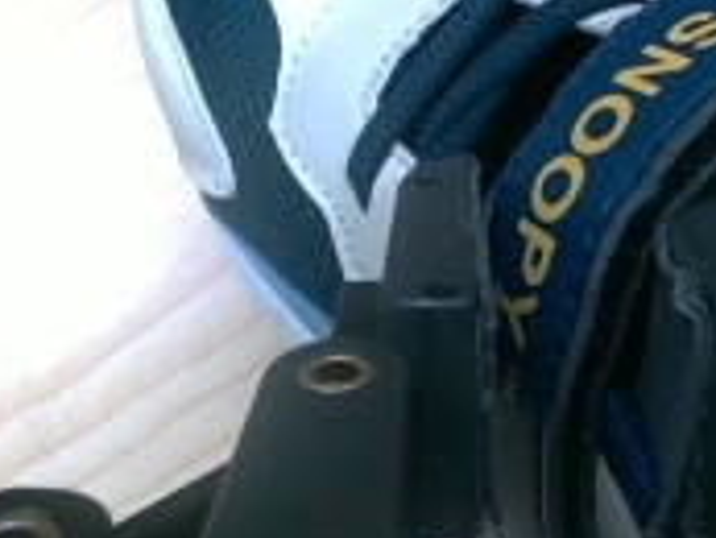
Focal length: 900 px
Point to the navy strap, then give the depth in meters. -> 651,151, 0.09 m
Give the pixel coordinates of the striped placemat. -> Not in this picture
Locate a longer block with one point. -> No longer block in this image
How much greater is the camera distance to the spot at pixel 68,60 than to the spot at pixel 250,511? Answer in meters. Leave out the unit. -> 0.17
